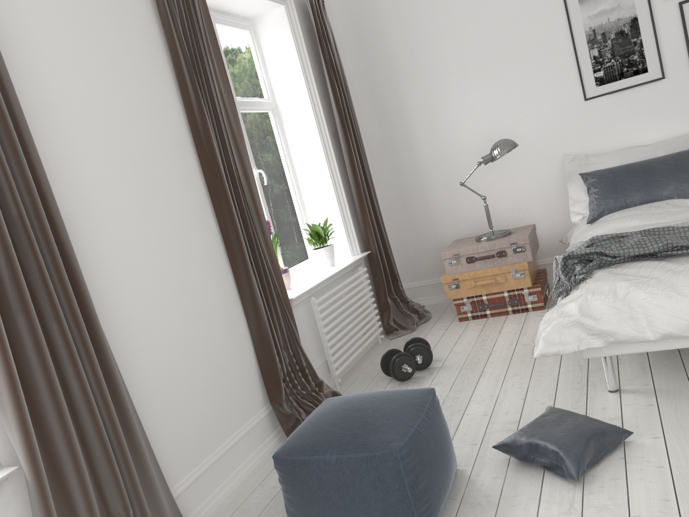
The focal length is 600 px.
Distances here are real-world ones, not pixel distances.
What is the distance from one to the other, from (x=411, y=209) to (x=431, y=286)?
28.0 inches

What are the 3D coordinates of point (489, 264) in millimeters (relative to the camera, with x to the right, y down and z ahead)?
(1059, 42, 4357)

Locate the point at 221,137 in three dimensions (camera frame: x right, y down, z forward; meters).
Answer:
(-0.66, -0.65, 3.20)

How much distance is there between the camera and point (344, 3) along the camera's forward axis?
5056 mm

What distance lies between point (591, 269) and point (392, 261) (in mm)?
2131

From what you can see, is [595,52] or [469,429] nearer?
[469,429]

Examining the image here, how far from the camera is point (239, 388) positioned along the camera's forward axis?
9.95 ft

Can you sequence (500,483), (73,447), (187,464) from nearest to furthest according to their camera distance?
(73,447) < (500,483) < (187,464)

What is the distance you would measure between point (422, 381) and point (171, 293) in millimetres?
1607

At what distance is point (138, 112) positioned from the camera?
274 cm

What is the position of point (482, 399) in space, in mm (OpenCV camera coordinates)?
(708, 725, 3069)

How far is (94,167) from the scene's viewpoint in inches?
96.3

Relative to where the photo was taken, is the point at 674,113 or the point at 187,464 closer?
the point at 187,464

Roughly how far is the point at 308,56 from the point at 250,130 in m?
0.76

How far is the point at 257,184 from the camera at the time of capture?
13.6ft

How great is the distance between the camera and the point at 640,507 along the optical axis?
1.93m

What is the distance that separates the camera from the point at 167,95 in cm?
295

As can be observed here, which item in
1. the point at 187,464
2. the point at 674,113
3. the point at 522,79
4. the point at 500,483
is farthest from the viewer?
the point at 522,79

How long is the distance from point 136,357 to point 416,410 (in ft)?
3.81

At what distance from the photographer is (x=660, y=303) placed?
2490 millimetres

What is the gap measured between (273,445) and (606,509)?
5.68 ft

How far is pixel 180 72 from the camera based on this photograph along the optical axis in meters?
3.00

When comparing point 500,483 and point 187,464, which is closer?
point 500,483
